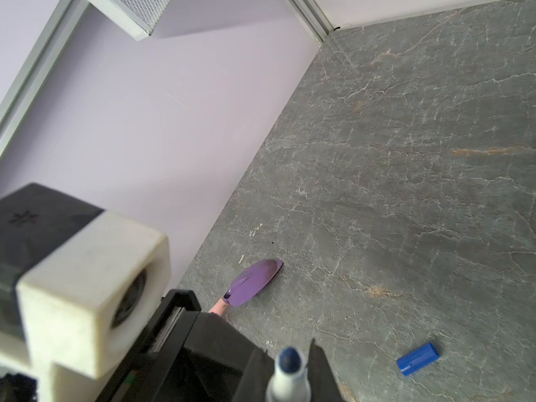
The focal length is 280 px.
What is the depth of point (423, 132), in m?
0.341
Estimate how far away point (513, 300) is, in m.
0.220
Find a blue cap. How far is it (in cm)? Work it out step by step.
Location: (424, 355)
Edge pixels: (399, 369), (435, 350)
Size in the image = √((435 − 399)² + (369 − 350)²) = 41 px
True size ≈ 3.5 cm
Distance from the camera = focal length × true size / size in the image = 280 × 3.5 / 41 = 23.9 cm
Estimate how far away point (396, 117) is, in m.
0.381
